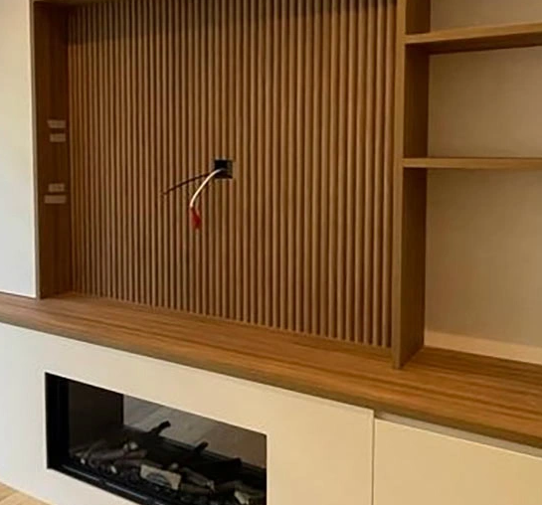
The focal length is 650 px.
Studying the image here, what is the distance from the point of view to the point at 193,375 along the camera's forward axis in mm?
2194

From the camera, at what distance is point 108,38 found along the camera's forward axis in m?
2.68

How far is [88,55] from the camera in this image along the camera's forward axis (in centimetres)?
275

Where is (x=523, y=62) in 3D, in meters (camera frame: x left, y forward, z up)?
(-0.77, 2.05, 0.59)

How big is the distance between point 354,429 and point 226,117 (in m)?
1.23

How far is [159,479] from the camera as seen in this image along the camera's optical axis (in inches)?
97.3

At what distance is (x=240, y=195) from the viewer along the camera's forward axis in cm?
249

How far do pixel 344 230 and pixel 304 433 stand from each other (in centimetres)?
69

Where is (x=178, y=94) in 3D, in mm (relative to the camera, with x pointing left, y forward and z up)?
(377, 2556, 639)

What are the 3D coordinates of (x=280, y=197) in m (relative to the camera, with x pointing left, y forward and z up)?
(-0.03, 2.40, 0.21)

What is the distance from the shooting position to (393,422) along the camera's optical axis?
187cm

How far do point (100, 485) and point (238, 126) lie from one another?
1470 millimetres

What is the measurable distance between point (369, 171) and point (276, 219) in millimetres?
404

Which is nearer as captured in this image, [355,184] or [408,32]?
[408,32]

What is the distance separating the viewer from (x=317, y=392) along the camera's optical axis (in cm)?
195

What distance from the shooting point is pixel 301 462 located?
2031mm

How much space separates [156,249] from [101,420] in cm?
72

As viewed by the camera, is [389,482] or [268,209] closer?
[389,482]

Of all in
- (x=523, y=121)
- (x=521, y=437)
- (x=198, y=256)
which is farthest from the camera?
(x=198, y=256)

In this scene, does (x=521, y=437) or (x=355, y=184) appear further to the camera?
(x=355, y=184)

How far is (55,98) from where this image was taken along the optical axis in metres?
2.79

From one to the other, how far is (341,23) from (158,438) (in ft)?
5.44

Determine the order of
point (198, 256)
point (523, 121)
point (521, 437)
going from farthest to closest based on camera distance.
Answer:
point (198, 256) > point (523, 121) > point (521, 437)
